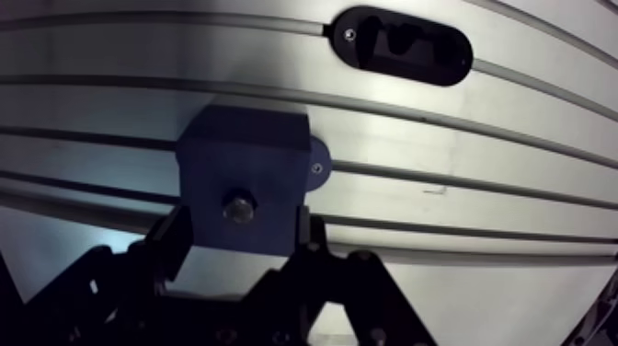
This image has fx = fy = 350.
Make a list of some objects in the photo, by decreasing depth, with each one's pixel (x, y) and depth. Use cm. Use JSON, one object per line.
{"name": "black oval plastic part", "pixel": [371, 39], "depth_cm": 21.6}
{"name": "blue block with bolt", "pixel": [246, 174], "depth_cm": 19.6}

